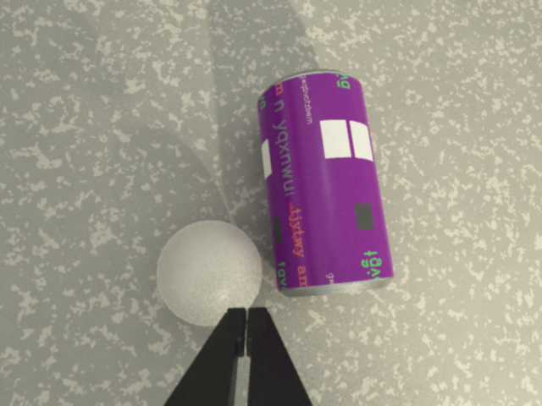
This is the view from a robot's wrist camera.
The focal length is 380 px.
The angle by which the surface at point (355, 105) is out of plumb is 61°.
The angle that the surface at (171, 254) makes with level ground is 52°.
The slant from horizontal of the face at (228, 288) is 24°.
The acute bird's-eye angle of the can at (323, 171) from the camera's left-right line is 84°.
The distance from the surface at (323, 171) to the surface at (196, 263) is 7.9 cm.
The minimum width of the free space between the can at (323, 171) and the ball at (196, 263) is 0.8 cm.
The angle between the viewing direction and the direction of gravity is 17°.
